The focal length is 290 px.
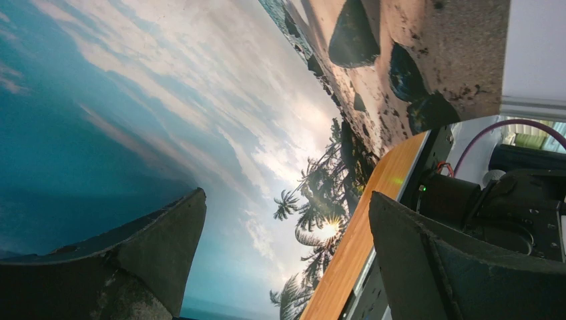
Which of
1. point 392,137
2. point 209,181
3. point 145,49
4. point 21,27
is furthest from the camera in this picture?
point 392,137

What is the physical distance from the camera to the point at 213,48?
13.5cm

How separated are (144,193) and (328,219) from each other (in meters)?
0.15

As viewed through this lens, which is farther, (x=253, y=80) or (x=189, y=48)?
(x=253, y=80)

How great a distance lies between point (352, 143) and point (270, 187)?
0.288 feet

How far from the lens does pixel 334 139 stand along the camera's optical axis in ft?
0.72

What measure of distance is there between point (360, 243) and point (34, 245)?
26.8 cm

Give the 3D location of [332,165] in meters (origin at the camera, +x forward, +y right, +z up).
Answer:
(0.225, 0.034, -0.002)

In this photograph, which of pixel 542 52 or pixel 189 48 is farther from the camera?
pixel 542 52

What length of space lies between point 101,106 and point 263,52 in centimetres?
8.3

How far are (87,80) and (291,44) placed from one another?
10.5cm

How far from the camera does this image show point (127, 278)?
0.253 feet

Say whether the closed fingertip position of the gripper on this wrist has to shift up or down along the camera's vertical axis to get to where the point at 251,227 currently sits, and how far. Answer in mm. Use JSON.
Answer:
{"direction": "down", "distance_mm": 24}

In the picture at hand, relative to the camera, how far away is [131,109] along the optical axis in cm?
11.8

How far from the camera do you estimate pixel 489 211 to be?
0.30 m

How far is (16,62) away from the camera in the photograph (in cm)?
9.1

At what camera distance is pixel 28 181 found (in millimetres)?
101

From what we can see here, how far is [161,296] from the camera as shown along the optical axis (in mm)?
99

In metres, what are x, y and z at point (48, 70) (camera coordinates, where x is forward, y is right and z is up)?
(0.097, -0.082, 0.032)

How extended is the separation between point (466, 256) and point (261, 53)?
0.430ft

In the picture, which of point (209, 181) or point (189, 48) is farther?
point (209, 181)

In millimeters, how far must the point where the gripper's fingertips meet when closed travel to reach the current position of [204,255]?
60

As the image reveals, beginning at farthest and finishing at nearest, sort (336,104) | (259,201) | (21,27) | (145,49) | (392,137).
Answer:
(392,137) > (336,104) > (259,201) > (145,49) > (21,27)

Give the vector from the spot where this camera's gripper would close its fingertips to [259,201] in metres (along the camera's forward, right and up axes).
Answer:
(0.033, -0.016, -0.007)

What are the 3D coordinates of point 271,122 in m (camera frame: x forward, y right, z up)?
(0.172, -0.010, 0.024)

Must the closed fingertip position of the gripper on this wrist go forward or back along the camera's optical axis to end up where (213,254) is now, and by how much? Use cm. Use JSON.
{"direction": "forward", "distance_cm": 1.9}

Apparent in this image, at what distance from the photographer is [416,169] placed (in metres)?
0.35
